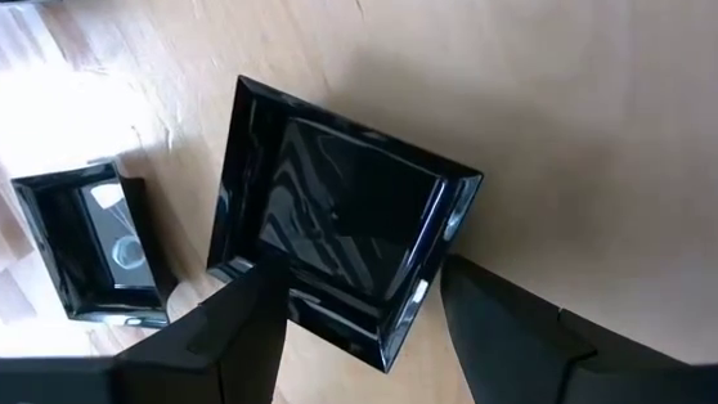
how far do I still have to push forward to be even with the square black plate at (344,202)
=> 10mm
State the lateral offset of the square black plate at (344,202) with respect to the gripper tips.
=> left 7mm
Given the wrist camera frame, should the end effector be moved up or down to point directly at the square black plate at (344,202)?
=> up
